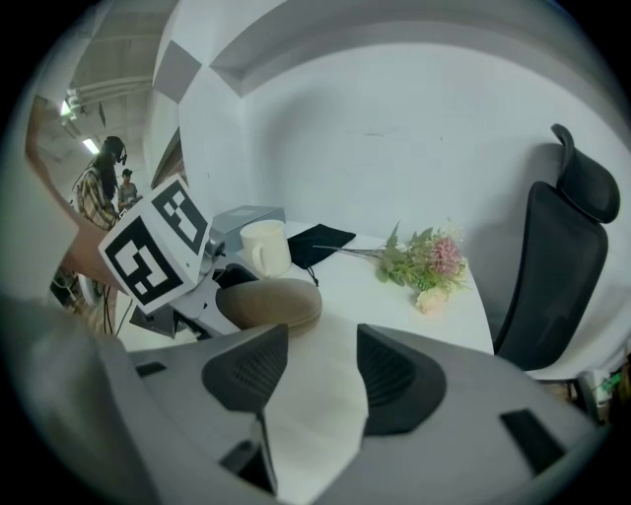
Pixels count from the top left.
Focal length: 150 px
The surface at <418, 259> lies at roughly 22.4 centimetres from the camera.
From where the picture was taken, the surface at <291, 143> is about 46.1 centimetres away.
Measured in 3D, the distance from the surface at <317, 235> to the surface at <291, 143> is 35.1 centimetres.
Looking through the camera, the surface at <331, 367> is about 14.7 centimetres away.
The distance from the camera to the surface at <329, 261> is 32.7 centimetres.
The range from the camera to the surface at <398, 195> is 37.5 centimetres.
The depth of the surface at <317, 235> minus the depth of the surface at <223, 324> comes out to 31.8 centimetres.
